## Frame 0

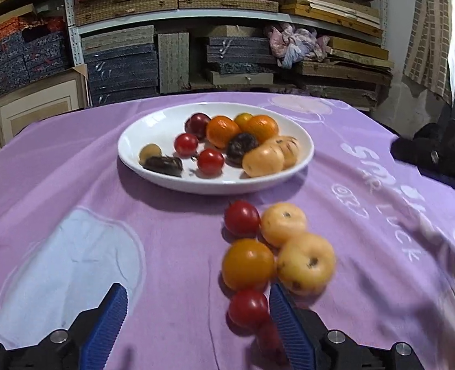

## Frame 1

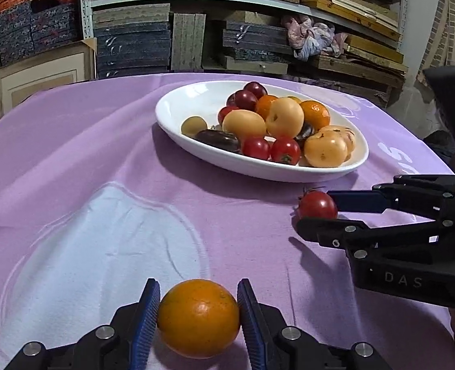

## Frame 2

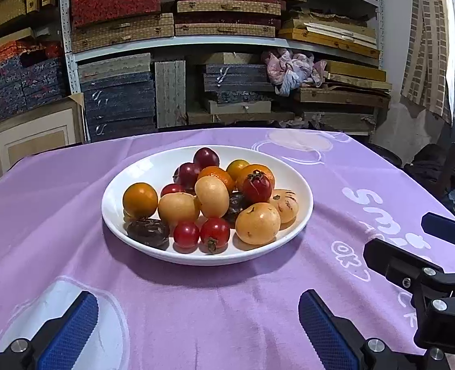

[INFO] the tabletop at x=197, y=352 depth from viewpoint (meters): 0.159
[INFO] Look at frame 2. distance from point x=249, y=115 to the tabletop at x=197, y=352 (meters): 1.334
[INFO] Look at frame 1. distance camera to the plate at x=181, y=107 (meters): 0.312
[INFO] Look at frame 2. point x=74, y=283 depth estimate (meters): 0.198
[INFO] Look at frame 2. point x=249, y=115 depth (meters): 1.379
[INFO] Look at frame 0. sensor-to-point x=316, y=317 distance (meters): 0.081
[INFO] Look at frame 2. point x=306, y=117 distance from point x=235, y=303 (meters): 1.347
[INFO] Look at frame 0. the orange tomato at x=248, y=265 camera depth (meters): 0.163
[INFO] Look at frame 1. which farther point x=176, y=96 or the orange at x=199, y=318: point x=176, y=96
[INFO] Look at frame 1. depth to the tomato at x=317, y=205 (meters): 0.180
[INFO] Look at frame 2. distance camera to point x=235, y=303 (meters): 0.200
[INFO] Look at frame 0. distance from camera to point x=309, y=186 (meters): 0.292
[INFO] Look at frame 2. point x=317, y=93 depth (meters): 1.281
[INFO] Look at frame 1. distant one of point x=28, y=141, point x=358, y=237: point x=28, y=141
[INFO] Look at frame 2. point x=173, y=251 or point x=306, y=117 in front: point x=173, y=251
